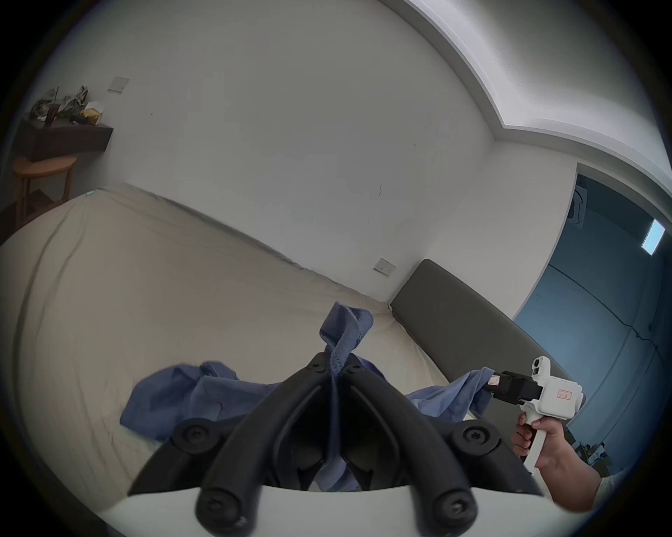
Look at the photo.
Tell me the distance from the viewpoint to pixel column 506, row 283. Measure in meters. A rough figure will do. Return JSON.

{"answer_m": 0.9}

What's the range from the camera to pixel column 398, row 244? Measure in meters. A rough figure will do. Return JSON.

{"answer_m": 1.3}

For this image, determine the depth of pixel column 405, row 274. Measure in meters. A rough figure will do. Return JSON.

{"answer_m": 1.5}

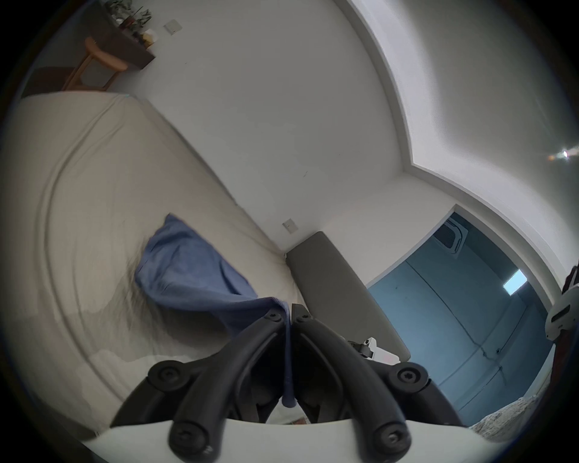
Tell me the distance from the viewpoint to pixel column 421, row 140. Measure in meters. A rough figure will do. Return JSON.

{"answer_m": 1.4}

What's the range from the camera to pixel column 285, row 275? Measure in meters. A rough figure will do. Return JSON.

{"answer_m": 1.4}

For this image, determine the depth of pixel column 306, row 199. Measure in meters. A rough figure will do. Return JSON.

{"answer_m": 1.6}

